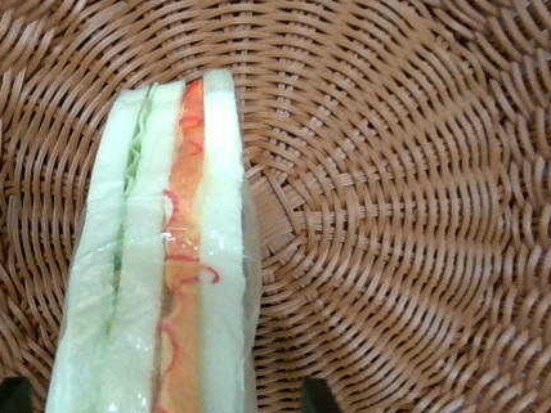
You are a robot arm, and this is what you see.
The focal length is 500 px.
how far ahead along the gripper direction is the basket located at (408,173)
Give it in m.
0.053 m
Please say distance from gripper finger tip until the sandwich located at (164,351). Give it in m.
0.044 m
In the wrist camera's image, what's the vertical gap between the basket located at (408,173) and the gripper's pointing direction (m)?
Up 0.068 m
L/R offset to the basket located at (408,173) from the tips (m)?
Right 0.095 m
